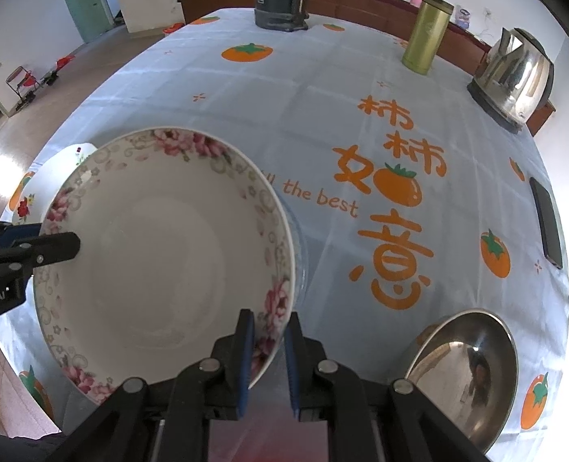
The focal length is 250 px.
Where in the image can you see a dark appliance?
(281, 6)

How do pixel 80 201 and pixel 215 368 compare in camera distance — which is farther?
pixel 80 201

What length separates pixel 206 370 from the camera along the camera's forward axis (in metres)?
0.067

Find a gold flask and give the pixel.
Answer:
(428, 38)

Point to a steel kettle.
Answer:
(517, 79)

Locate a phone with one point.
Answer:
(546,221)

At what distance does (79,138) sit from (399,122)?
46.6cm

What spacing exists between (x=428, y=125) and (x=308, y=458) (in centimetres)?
40.7

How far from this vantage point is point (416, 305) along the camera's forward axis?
0.186 meters

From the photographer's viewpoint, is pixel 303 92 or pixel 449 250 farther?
pixel 303 92

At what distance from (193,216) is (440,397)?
23.6cm

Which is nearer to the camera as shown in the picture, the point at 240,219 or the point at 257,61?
the point at 240,219

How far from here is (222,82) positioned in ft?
1.010

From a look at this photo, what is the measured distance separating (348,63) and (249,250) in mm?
394

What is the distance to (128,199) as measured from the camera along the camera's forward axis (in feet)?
0.482

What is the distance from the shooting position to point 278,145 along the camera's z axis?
0.251m

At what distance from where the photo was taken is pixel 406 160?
9.98 inches

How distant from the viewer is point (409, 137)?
27.3cm

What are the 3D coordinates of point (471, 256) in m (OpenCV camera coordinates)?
(0.199, 0.020, 0.208)

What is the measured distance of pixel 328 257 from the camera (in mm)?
201

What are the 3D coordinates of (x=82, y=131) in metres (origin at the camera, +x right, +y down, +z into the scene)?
(-0.316, -0.172, 0.277)

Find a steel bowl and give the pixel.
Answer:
(468, 379)
